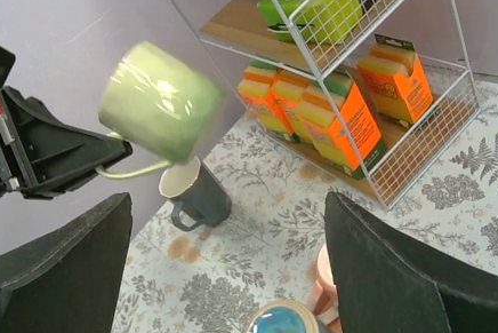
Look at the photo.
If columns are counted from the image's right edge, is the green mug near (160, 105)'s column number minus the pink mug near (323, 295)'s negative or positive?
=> positive
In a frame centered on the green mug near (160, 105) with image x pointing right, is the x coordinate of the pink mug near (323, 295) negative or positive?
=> positive
